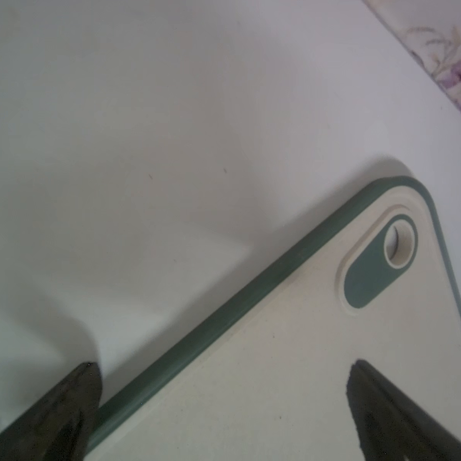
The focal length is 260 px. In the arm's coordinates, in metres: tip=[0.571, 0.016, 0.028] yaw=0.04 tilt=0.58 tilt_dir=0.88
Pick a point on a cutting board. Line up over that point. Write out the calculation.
Cutting board: pixel (241, 394)
Spot straight below the gripper: (208, 347)
Offset right in the picture ≈ 0.016 m
Offset up in the picture ≈ -0.025 m
Picture right, in the arm's axes = (cos(yaw), sin(yaw)) = (cos(0.04), sin(0.04)) = (0.999, 0.040)
Picture up, in the arm's axes = (-sin(yaw), cos(yaw)) = (-0.040, 0.999)
Move = offset right × picture right + offset up × picture up = 0.016 × (0.999, 0.040) + (-0.025) × (-0.040, 0.999) = (0.017, -0.024) m
New position = tip + move = (0.571, 0.016) + (0.017, -0.024) = (0.588, -0.008) m
Length of the move = √(0.017² + (-0.024)²) = 0.029 m
Lined up before the move (within 0.02 m)? 0.029 ≥ 0.02, so no
